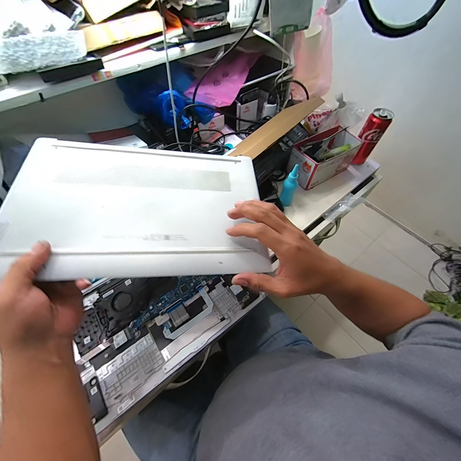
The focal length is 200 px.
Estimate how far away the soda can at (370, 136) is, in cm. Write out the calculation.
Opposite edges: (387, 108), (351, 163)
True span ~ 18.8 cm
Apparent span = sqrt((387 - 351)**2 + (163 - 108)**2) = 66 px
Distance = focal length * true span / apparent span = 200 * 18.8 / 66 = 57.0 cm
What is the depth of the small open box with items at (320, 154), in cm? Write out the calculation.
Opposite edges: (288, 169), (352, 134)
True span ~ 21.3 cm
Apparent span = sqrt((352 - 288)**2 + (169 - 134)**2) = 73 px
Distance = focal length * true span / apparent span = 200 * 21.3 / 73 = 58.4 cm
